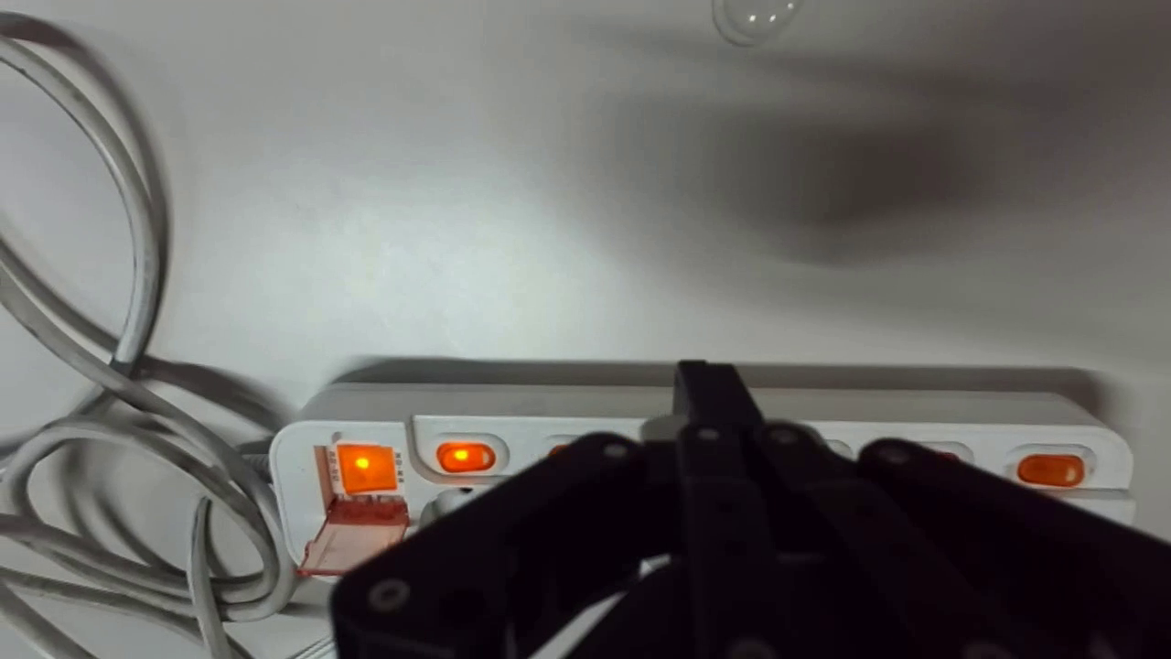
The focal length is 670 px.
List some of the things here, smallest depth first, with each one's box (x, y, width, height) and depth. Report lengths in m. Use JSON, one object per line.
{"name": "white power strip", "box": [270, 384, 864, 179], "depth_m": 0.250}
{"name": "gray power cord", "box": [0, 12, 295, 647], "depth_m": 0.281}

